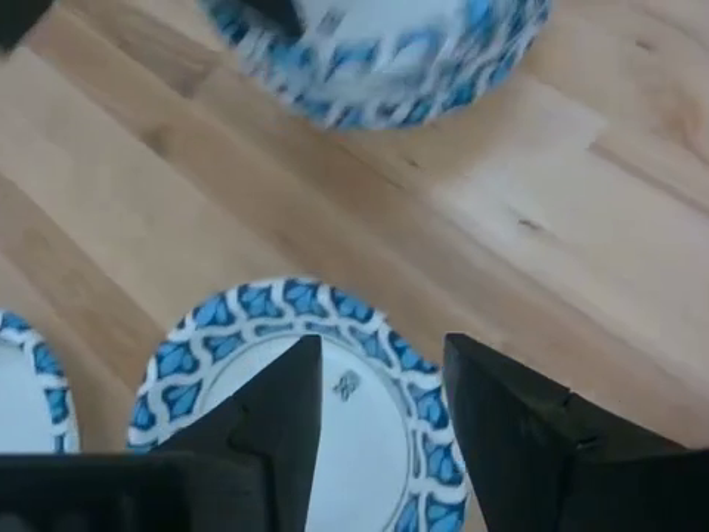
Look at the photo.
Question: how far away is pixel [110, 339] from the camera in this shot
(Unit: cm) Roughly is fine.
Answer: 32cm or so.

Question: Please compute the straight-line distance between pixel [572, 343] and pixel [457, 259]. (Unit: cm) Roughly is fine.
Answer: It's about 7cm.

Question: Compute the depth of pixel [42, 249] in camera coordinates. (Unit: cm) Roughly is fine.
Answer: Its depth is about 34cm.

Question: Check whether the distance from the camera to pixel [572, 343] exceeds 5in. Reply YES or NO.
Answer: YES

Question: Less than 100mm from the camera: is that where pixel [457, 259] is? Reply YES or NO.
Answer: NO

